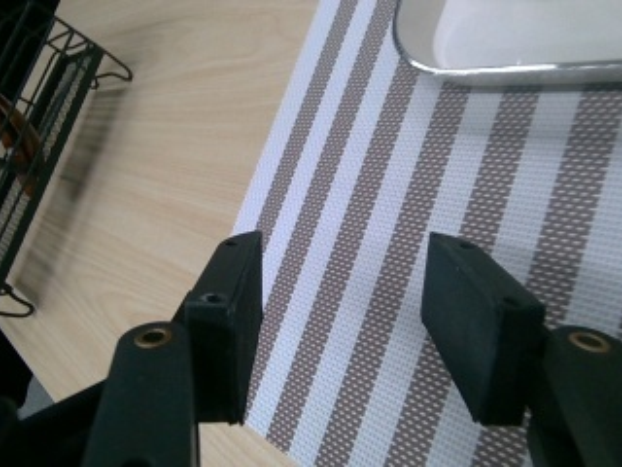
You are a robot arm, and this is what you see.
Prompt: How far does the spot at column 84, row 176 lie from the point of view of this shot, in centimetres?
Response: 32.5 centimetres.

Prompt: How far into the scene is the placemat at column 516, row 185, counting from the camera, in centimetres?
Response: 12.9 centimetres.

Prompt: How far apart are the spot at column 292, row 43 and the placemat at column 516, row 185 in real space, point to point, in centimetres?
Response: Somewhere around 14.1 centimetres.

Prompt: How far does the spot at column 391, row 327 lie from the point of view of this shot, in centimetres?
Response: Somewhere near 13.9 centimetres.

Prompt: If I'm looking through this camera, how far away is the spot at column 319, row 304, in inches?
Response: Roughly 6.2 inches.

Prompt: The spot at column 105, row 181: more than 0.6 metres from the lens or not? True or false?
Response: False

